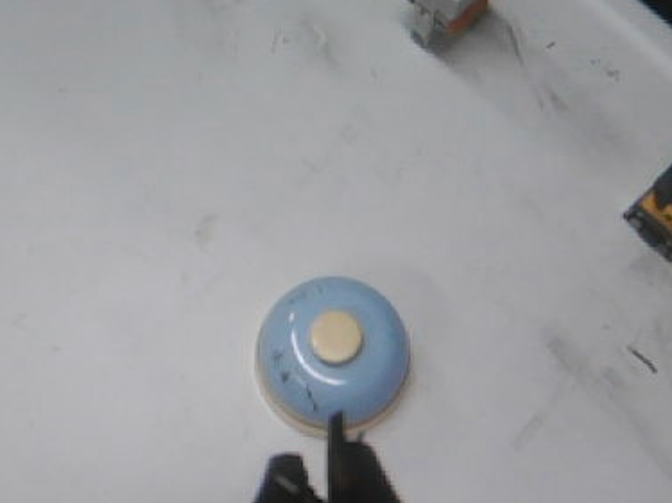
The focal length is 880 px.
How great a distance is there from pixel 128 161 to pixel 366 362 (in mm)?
142

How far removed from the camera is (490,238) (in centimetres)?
38.4

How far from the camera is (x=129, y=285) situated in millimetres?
366

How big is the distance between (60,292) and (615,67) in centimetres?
26.8

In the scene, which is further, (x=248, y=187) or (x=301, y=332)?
(x=248, y=187)

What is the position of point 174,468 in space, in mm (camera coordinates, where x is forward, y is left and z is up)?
(342, 63, -85)

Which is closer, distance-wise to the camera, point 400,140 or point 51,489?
point 51,489

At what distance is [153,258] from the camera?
370 millimetres

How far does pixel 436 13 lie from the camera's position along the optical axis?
1.259 ft

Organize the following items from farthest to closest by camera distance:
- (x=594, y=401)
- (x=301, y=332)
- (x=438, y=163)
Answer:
(x=438, y=163) > (x=594, y=401) > (x=301, y=332)

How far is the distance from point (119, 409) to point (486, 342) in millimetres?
152

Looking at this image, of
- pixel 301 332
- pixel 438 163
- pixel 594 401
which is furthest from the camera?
pixel 438 163

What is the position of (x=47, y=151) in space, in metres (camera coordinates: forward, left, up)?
(0.383, 0.126, 0.044)

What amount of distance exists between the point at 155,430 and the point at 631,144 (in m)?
0.242

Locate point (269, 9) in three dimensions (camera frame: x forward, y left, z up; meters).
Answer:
(0.414, 0.031, 0.112)

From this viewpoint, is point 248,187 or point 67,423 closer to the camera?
point 67,423

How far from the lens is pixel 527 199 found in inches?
15.38

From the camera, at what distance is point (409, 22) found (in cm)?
41.7

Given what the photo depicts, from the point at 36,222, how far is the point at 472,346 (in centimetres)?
19.0

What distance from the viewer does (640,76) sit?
41.4cm

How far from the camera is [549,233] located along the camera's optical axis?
1.266 feet

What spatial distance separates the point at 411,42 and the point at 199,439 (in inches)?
8.04

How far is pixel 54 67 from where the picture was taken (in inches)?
15.61
